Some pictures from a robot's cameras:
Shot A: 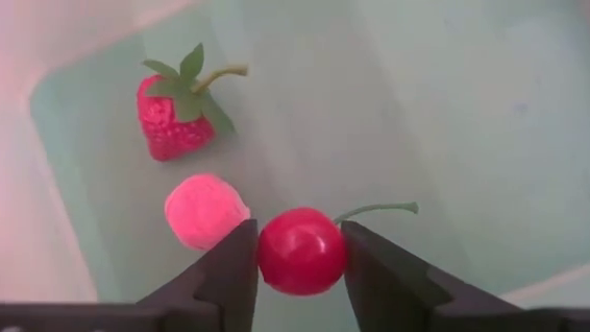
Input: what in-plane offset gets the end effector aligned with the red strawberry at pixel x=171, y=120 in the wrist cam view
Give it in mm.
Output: 44 millimetres to the left and 35 millimetres up
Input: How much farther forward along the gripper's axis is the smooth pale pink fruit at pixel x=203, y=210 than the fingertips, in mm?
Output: 16 millimetres
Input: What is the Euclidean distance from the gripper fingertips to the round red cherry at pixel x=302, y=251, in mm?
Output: 13 millimetres
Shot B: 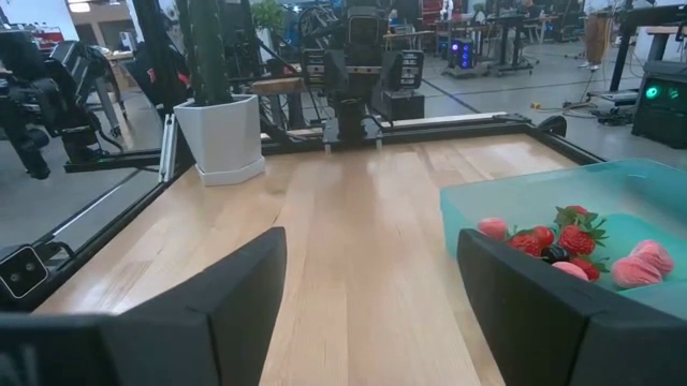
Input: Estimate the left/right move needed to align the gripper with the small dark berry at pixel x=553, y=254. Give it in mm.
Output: 171 millimetres to the right
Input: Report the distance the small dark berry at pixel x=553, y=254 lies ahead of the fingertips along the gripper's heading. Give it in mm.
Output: 166 millimetres
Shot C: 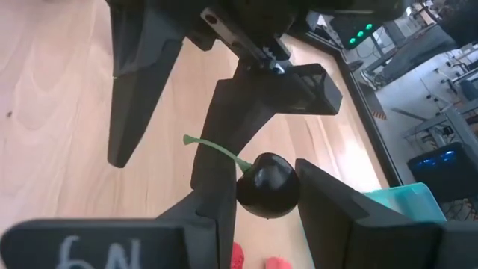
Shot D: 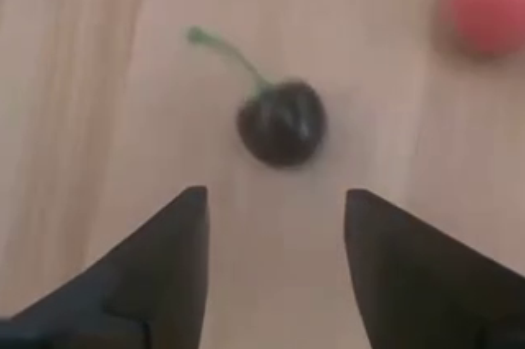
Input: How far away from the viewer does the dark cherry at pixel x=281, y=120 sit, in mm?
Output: 147 millimetres
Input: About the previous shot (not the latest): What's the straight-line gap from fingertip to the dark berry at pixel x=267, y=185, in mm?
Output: 14 millimetres
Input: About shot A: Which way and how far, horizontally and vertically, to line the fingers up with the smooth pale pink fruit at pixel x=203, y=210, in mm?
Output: 32 millimetres to the left and 5 millimetres up
